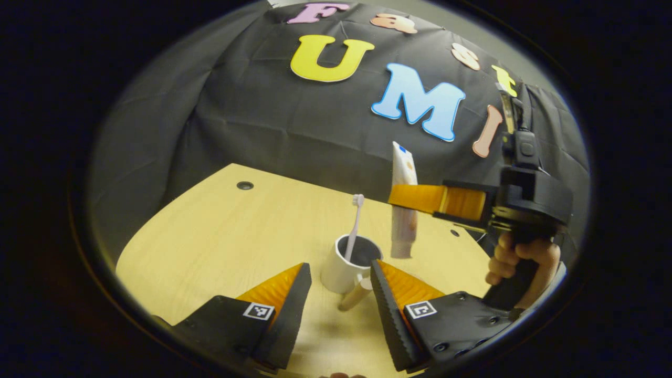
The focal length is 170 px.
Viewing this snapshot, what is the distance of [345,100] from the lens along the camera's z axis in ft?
1.877

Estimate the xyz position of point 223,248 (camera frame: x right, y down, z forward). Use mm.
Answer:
(-238, 129, 277)

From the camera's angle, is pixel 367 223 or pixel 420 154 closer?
pixel 367 223

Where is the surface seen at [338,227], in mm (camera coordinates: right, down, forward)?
(3, 111, 488)

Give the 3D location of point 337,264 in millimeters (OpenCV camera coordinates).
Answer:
(1, 128, 245)

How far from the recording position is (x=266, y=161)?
694 millimetres

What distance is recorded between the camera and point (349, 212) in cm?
58.6

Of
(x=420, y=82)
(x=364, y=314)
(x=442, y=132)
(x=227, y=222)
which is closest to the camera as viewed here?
(x=364, y=314)

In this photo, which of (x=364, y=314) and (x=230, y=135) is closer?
(x=364, y=314)

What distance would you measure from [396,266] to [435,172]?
0.543 m

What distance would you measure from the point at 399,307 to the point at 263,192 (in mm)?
551

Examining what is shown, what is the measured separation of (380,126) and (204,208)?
27.42 inches

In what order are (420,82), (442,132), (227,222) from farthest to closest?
(442,132)
(420,82)
(227,222)

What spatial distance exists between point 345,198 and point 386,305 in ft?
1.973

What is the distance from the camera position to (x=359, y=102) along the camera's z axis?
574mm

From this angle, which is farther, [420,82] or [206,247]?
[420,82]

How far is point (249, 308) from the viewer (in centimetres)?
6.1

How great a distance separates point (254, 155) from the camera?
2.230 ft

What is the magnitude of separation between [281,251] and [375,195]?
52.9 centimetres

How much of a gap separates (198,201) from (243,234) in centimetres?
20.5

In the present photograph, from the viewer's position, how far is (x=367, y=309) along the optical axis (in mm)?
246

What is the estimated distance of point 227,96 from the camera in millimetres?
539

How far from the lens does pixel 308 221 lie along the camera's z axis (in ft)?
1.543
